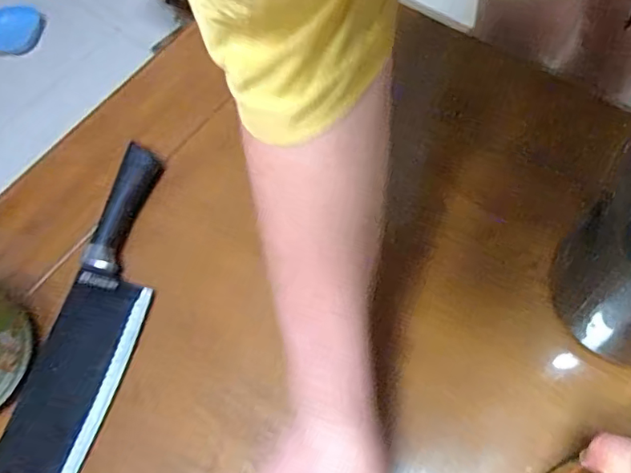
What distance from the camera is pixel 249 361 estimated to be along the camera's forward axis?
0.43 m

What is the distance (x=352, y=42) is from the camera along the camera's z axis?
0.809 feet

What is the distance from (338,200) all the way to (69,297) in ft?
0.99

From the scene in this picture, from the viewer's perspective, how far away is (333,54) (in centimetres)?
24.7

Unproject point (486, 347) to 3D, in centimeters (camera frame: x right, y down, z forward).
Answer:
(13.7, 8.9, 40.3)

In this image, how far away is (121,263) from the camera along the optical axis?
48.7 cm

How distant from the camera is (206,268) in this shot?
477 millimetres

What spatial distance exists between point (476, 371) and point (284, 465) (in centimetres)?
16.8

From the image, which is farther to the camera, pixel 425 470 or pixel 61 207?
pixel 61 207

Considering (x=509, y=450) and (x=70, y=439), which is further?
(x=70, y=439)

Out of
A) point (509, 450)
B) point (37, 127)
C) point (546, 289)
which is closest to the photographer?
point (509, 450)

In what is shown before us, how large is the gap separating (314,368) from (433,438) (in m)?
0.14

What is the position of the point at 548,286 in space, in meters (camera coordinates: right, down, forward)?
(0.193, 0.042, 0.413)

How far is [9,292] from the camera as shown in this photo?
0.49 metres

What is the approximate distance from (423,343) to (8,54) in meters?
1.47

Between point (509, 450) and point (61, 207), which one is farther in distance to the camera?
point (61, 207)

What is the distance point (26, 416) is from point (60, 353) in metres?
0.05

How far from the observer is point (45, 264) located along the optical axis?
1.660 ft

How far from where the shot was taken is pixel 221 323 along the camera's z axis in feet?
1.49

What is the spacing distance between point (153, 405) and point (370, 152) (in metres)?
0.28

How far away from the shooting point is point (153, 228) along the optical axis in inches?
19.87

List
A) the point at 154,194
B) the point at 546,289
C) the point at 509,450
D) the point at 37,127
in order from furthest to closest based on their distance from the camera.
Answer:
the point at 37,127 > the point at 154,194 > the point at 546,289 > the point at 509,450

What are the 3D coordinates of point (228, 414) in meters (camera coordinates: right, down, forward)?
(-0.067, 0.141, 0.422)
